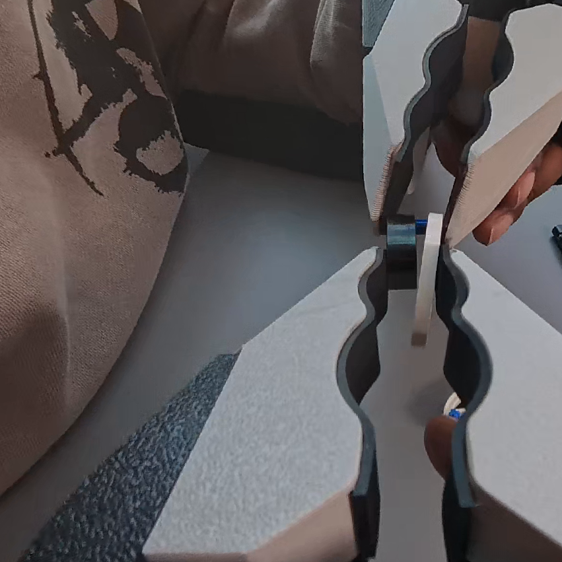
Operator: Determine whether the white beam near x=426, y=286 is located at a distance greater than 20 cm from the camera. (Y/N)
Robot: N.
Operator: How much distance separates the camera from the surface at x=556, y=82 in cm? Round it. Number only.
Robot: 15
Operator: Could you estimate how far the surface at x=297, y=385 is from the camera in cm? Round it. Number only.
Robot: 9
